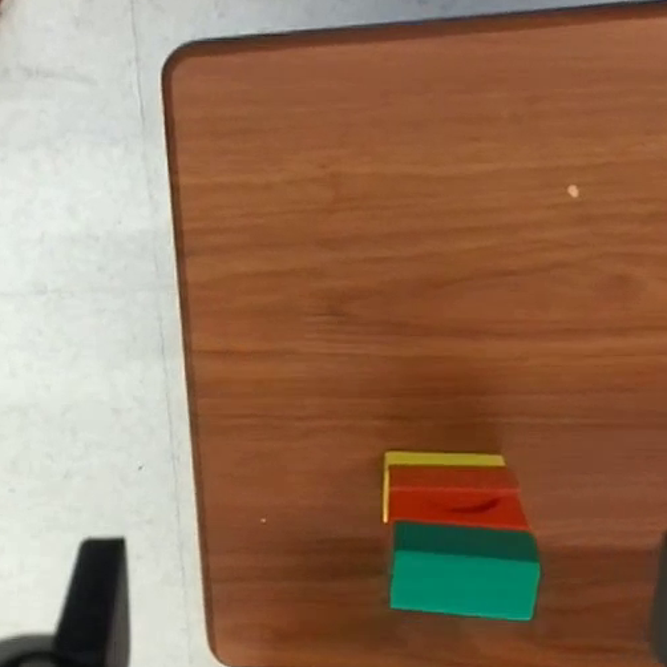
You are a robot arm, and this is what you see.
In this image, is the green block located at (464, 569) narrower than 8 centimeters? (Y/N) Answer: Y
